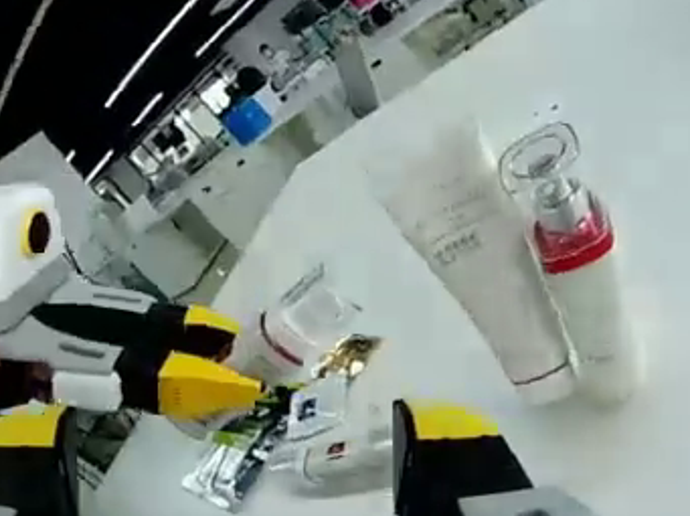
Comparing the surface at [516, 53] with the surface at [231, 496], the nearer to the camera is the surface at [231, 496].
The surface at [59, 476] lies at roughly 66 millimetres from the camera.
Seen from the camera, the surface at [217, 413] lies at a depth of 190 millimetres.
